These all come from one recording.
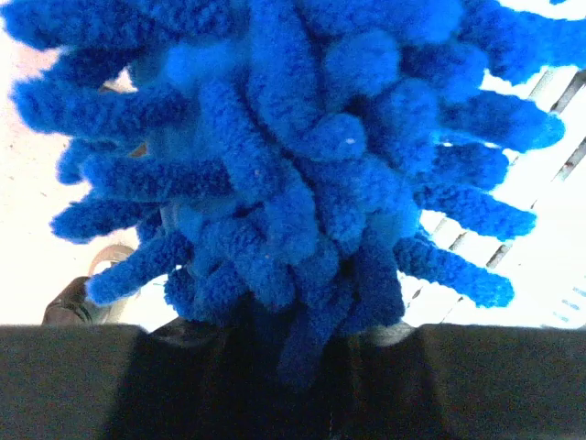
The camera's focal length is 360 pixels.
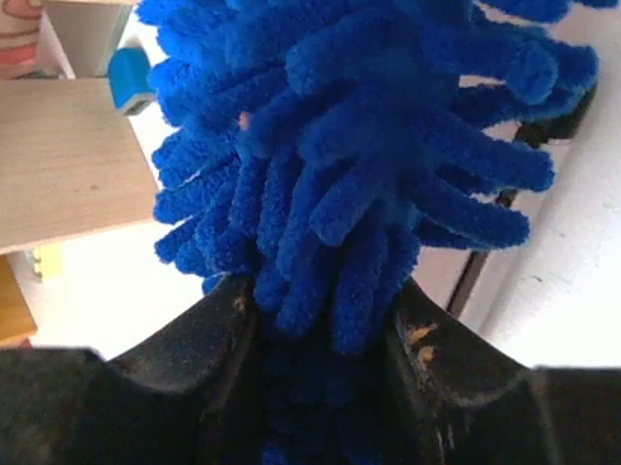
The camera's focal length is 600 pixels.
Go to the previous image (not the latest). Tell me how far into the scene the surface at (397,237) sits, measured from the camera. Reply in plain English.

The camera is 86mm from the surface at (397,237).

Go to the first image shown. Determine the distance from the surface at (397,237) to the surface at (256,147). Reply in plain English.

I'd say 41mm.

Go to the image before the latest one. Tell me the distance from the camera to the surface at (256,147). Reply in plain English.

The surface at (256,147) sits about 67mm away.

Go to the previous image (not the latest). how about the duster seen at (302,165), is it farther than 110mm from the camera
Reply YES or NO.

NO.

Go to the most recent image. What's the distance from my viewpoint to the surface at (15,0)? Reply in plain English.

665mm, roughly.

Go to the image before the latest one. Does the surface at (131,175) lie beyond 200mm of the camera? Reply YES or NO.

NO.

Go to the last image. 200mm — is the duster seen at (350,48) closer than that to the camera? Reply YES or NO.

YES.

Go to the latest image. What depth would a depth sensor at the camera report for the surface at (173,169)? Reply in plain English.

Close to 126mm.

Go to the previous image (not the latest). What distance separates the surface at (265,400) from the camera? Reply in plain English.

Estimated at 87mm.

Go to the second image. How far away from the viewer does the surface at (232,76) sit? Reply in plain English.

The surface at (232,76) sits about 111mm away.

